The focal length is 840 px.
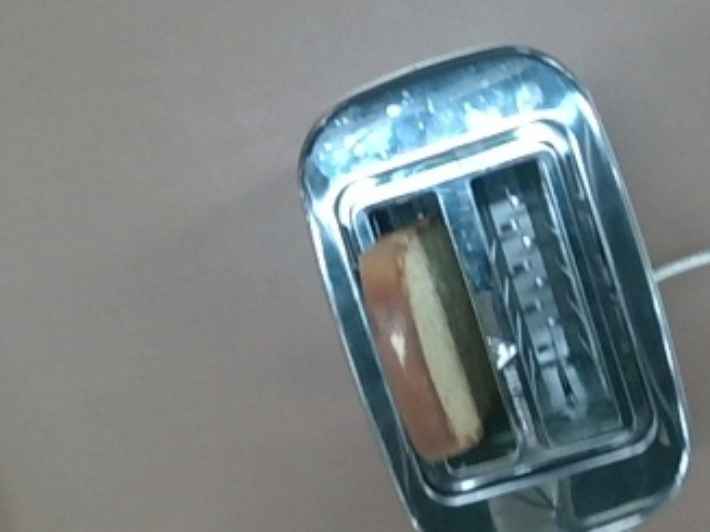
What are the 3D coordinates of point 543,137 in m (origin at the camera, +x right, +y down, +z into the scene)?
(0.090, -0.061, 0.394)

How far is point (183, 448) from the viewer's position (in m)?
0.64

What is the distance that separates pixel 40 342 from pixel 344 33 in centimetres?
32.2

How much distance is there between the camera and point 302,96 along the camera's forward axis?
0.59 meters

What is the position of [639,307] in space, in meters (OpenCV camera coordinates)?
(0.138, 0.020, 0.401)

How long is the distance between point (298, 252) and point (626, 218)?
271 mm

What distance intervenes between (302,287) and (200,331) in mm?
84

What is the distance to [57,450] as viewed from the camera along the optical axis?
2.138 ft

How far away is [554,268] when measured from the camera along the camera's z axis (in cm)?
40.8

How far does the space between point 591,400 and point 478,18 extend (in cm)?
28.7

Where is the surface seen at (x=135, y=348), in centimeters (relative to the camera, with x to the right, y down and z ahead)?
(-16.2, 6.1, 63.3)

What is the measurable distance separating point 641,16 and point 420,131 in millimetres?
244

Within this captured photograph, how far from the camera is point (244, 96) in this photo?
0.60 meters

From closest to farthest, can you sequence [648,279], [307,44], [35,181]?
[648,279]
[307,44]
[35,181]

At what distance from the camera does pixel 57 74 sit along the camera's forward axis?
2.032 feet

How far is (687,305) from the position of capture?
0.57 metres

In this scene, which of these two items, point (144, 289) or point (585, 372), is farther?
point (144, 289)

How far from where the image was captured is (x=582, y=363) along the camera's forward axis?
409mm

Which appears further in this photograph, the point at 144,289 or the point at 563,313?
the point at 144,289

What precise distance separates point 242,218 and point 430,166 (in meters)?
0.24

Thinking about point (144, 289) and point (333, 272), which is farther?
point (144, 289)

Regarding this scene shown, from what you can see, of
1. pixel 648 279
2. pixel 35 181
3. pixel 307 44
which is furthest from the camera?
pixel 35 181

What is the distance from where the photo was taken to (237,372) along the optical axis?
623 mm
